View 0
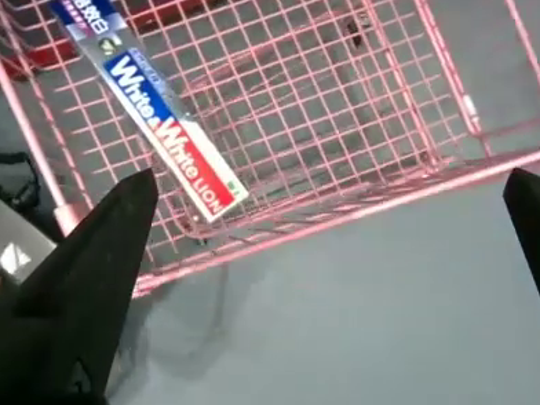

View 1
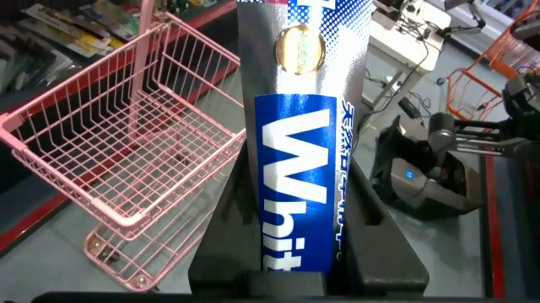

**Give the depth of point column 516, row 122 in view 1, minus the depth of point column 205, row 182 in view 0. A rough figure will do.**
31 in.

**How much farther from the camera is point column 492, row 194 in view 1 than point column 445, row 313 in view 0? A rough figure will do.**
29 in.

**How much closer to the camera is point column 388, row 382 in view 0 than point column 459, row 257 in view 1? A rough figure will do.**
17 in.

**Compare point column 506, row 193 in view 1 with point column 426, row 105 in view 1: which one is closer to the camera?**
Point column 506, row 193 in view 1.

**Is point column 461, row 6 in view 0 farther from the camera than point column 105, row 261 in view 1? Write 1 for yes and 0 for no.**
1

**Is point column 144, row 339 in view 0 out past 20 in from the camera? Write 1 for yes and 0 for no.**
1

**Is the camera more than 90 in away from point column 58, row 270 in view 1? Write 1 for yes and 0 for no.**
0

